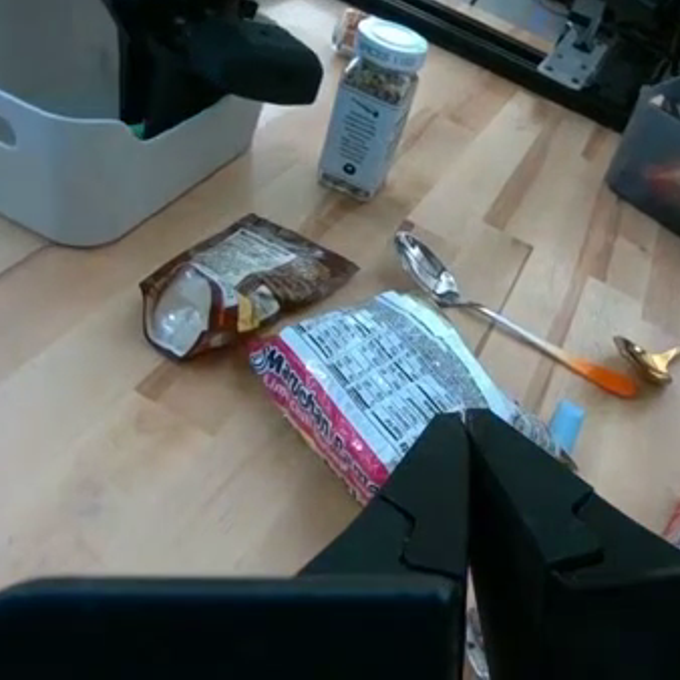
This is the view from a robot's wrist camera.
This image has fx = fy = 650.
### Suppose something hits the brown packet at column 258, row 270 on the side next to the spice jar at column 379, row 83. Does the brown packet at column 258, row 270 move right or left in the image?
(A) left
(B) right
A

### Which edge of the image, left or right, is the gripper closer to than the brown packet at column 258, row 270 is?
(A) left
(B) right
B

### Going from the top of the image toward the bottom, which do you get to later: the spice jar or the brown packet at column 258, row 270?
(A) the brown packet
(B) the spice jar
A

